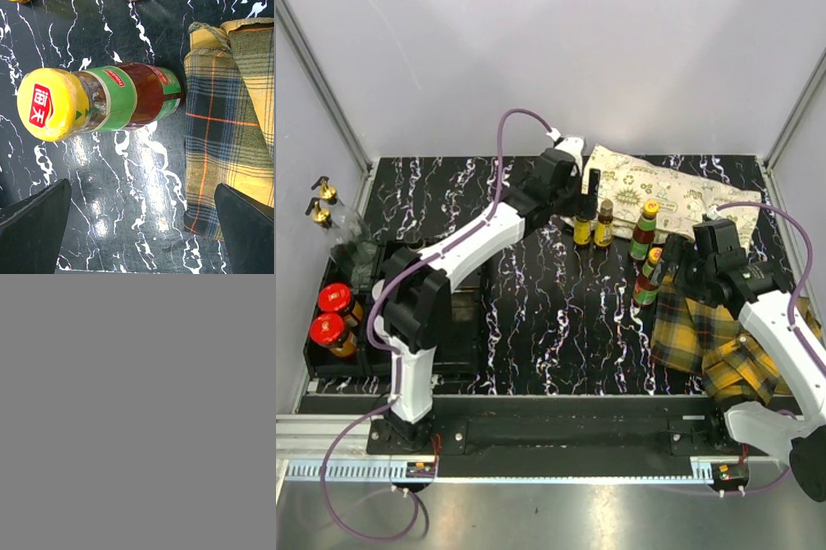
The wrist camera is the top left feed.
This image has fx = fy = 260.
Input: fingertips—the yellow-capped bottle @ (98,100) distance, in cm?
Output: 5.5cm
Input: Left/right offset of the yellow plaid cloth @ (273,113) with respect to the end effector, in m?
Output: right: 0.108m
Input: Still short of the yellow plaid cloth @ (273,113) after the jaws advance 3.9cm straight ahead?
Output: yes
